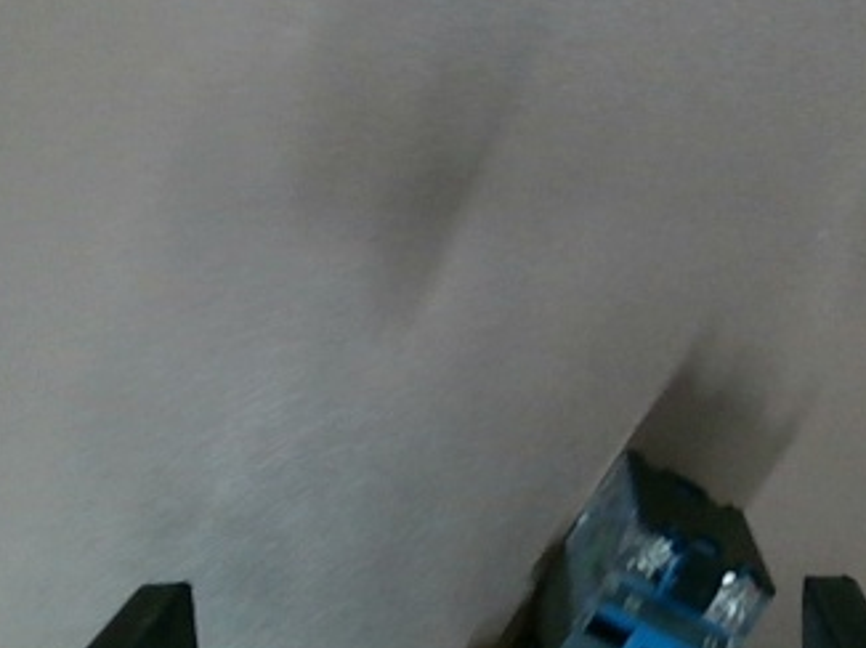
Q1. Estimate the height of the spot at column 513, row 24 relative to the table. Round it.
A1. 0 cm

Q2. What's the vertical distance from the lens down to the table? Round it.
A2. 21 cm

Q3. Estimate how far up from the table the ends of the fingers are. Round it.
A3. 6 cm

